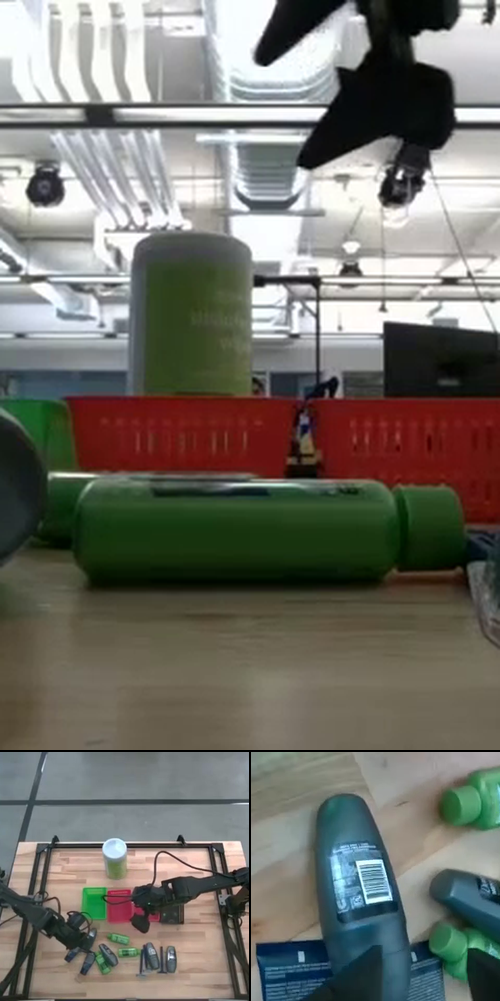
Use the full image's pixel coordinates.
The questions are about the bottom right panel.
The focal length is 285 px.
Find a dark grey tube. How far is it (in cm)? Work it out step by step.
Pixel: (358, 898)
Opposite edges: (319, 909), (399, 897)
Span in the image = sqrt((399 - 319)**2 + (909 - 897)**2) = 81 px
Real span ~ 4.1 cm
Depth = focal length * real span / span in the image = 285 * 4.1 / 81 = 14.4 cm
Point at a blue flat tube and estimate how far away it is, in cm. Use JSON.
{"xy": [292, 978], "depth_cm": 15.5}
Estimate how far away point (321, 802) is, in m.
0.154
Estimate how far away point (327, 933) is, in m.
0.143
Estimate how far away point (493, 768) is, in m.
0.182
